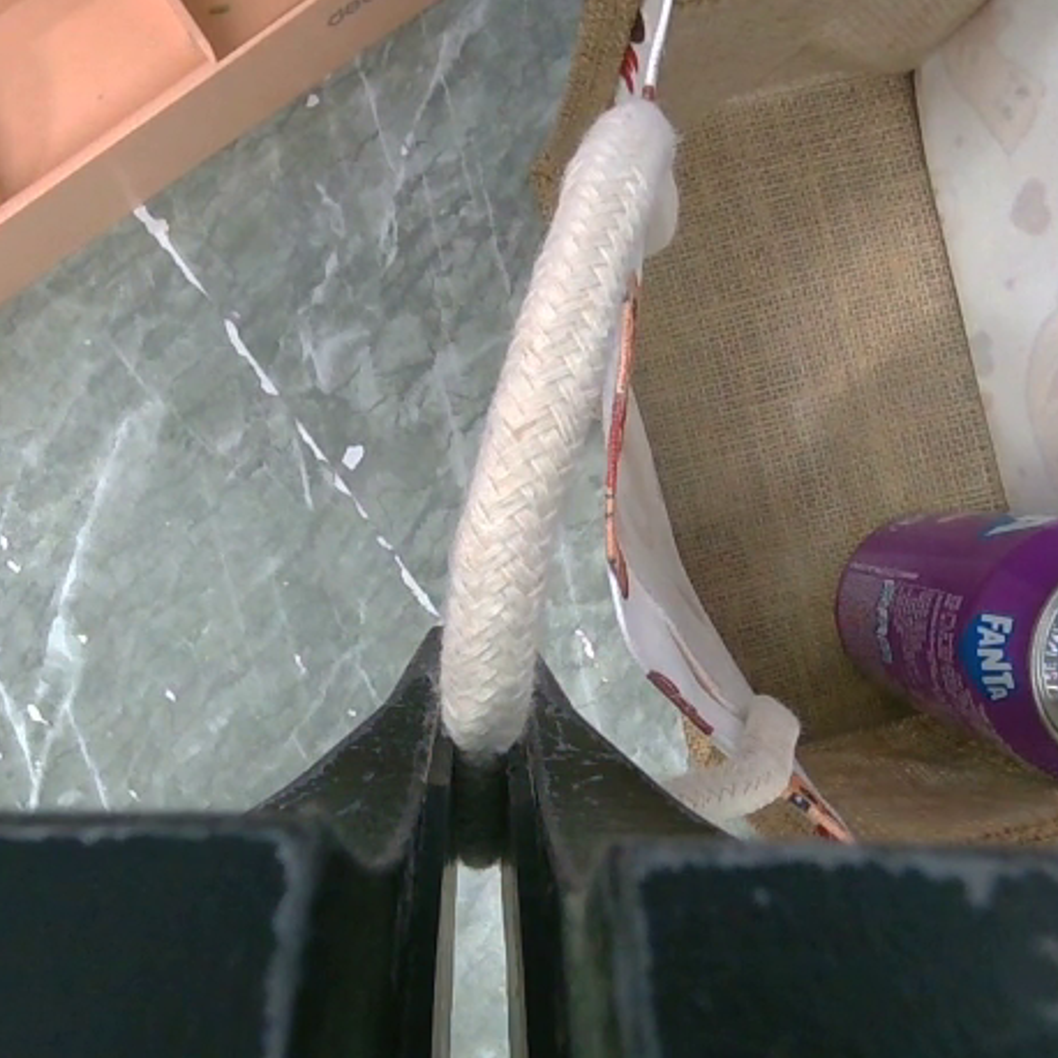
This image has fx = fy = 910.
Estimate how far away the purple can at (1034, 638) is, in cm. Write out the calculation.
Real size ~ 5.9 cm
Edge pixels: (1034, 518), (1034, 765)
Size in the image = 765 - 518 = 247 px
Distance from the camera = focal length * real size / size in the image = 910 * 5.9 / 247 = 21.7 cm
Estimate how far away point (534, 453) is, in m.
0.080
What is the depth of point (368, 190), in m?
0.307
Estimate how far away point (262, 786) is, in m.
0.317
